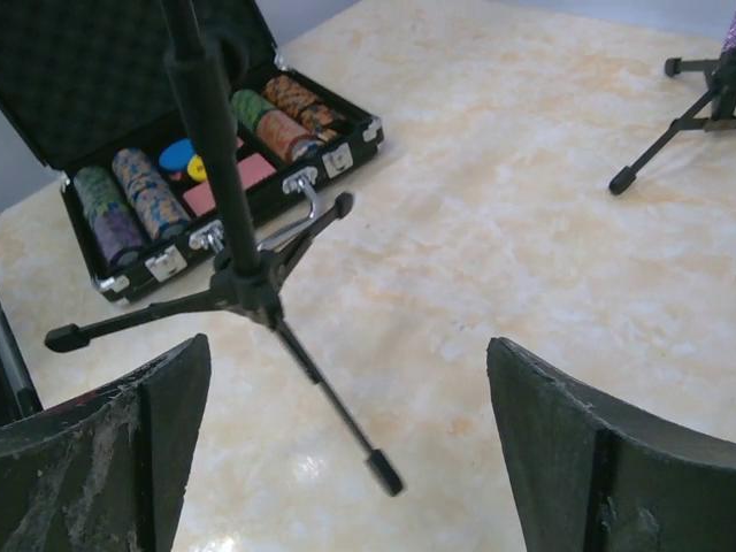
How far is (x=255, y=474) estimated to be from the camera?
31.1cm

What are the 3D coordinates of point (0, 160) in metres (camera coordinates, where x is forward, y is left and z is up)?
(0.614, 0.462, 0.145)

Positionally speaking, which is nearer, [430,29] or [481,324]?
[481,324]

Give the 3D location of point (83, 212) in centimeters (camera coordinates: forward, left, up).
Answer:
(48.7, 28.2, 6.3)

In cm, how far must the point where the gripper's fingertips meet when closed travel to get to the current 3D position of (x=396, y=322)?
21.8

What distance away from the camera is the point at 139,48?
549 mm

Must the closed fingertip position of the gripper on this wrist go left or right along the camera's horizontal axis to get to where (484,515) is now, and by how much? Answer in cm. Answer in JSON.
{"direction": "right", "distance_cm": 6.9}

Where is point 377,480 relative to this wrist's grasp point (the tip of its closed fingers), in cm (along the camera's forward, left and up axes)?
(14.3, -1.1, -9.9)

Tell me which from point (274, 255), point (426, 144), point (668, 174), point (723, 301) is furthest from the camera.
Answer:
point (426, 144)

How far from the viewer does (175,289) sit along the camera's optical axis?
1.440ft

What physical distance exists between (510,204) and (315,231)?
0.206 meters

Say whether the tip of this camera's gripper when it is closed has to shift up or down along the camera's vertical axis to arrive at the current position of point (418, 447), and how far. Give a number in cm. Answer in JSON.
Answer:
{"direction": "down", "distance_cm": 8.3}

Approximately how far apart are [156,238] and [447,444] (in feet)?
0.977

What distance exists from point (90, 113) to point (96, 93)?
22mm

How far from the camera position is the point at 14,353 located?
429mm

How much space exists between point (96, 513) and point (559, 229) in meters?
0.373

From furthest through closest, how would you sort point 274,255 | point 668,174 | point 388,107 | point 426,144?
point 388,107, point 426,144, point 668,174, point 274,255

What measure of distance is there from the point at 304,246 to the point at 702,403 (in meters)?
0.243

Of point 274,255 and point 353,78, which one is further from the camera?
point 353,78

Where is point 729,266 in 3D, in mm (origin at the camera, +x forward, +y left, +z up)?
(337, -245, 7)

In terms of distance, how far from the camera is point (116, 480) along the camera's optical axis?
0.089 metres

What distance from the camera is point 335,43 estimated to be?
0.707 m

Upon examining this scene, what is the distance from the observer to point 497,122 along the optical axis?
0.501 meters

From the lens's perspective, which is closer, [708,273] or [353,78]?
[708,273]

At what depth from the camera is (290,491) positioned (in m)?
0.299

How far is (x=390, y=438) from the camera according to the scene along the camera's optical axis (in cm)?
30.8

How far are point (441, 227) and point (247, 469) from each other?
23.9cm
